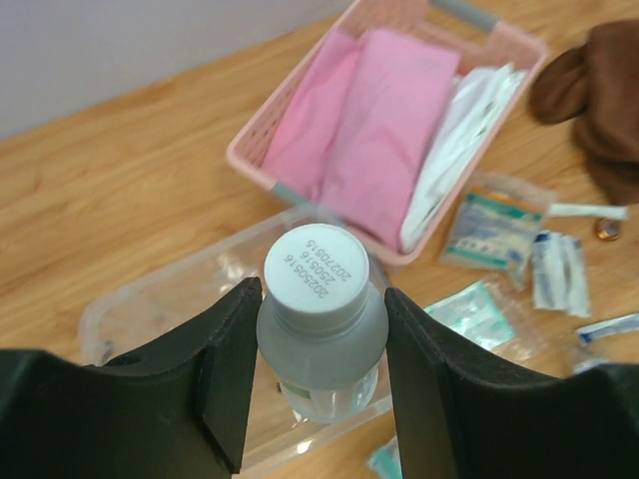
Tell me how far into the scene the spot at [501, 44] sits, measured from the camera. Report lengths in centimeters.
About 42.3 centimeters.

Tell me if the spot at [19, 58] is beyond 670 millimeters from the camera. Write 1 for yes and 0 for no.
0

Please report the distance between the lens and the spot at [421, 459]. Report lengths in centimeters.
About 8.3 centimeters.

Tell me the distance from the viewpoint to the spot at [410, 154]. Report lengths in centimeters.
About 37.1 centimeters.

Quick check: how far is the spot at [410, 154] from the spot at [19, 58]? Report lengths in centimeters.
About 43.3 centimeters.

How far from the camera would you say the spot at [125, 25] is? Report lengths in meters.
About 0.435 meters.

